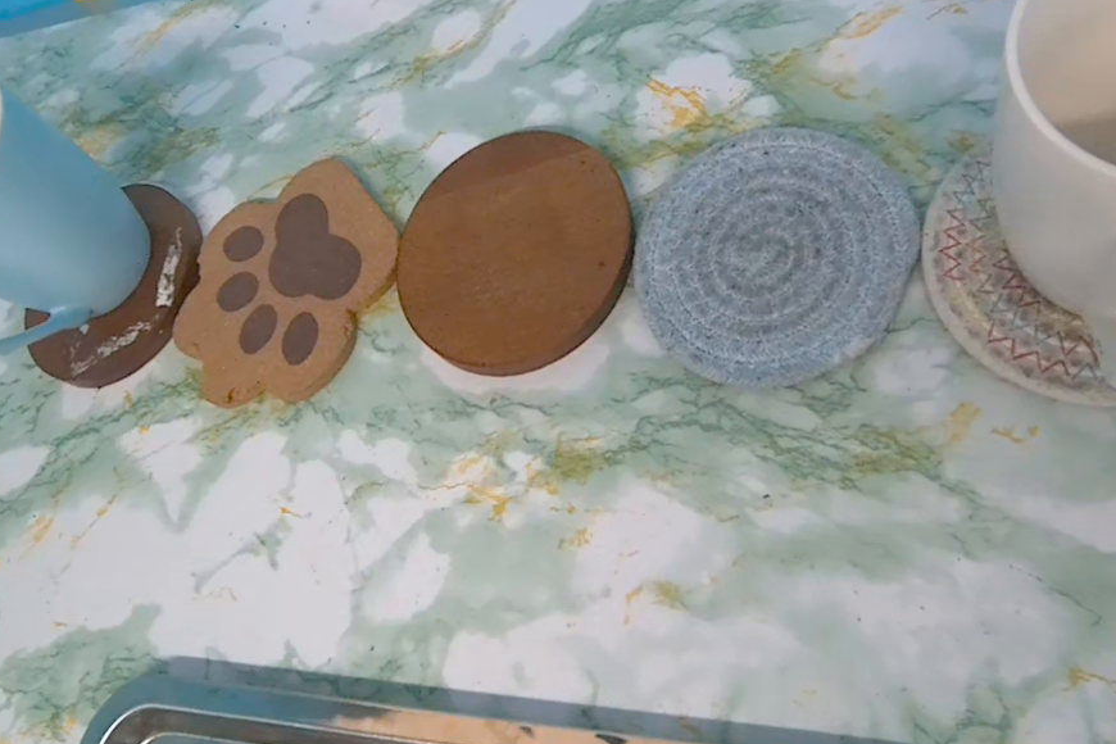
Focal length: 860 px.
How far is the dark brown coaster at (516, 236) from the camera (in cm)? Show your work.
Real size ~ 10.9 cm
Opposite edges: (446, 360), (588, 146)
Size in pixels = sqrt((588 - 446)**2 + (360 - 146)**2) = 257 px
Distance from the camera = focal length * real size / size in pixels = 860 * 10.9 / 257 = 36.5 cm
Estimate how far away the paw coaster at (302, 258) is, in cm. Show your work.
Real size ~ 12.7 cm
Opposite edges: (218, 403), (349, 169)
Size in pixels = sqrt((349 - 218)**2 + (403 - 169)**2) = 268 px
Distance from the camera = focal length * real size / size in pixels = 860 * 12.7 / 268 = 40.8 cm
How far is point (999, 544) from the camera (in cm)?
28.1
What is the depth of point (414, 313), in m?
0.386
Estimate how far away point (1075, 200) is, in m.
0.224
